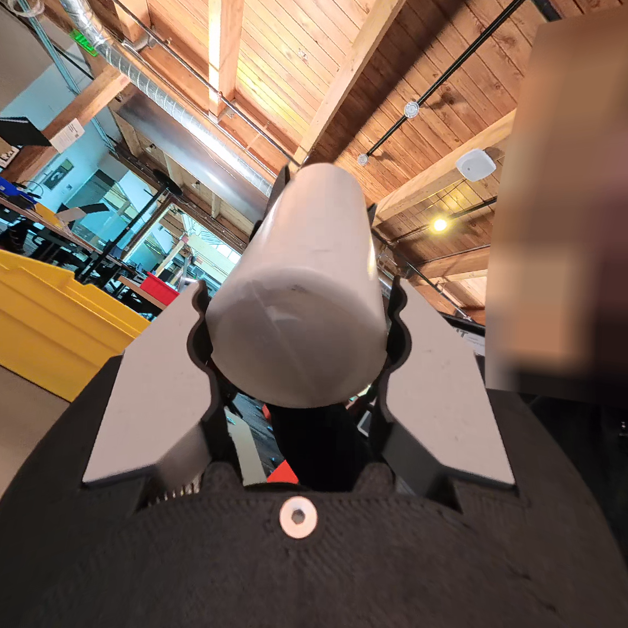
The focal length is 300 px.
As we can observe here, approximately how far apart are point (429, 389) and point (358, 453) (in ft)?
1.124

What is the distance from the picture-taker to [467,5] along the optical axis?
200.0 centimetres

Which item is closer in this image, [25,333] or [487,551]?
[487,551]

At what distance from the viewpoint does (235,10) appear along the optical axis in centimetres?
272.4

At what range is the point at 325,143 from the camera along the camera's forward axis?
3.752 m

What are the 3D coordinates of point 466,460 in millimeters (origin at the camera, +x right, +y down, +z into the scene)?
(31, 30, 63)

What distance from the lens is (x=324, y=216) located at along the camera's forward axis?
5.57 inches

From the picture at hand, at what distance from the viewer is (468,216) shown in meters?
3.580

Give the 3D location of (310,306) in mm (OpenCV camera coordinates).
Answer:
(-2, -3, 105)

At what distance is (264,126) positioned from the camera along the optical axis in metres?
4.098

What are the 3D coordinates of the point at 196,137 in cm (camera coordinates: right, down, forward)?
(-166.2, -248.0, 408.9)

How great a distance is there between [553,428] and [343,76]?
2.971 metres

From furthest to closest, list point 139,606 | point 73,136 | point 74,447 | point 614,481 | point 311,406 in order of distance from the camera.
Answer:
point 73,136
point 614,481
point 311,406
point 74,447
point 139,606

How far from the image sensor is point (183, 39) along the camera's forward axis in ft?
11.630

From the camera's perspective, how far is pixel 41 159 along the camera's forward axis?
3.394m

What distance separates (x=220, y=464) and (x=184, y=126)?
4.631m

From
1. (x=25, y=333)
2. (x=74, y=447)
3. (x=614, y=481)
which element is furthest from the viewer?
(x=25, y=333)

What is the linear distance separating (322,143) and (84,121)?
3.005 metres

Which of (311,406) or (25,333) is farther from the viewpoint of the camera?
(25,333)

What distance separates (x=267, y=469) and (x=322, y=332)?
320.0cm

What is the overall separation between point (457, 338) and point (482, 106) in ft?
10.531

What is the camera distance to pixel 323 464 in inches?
14.45
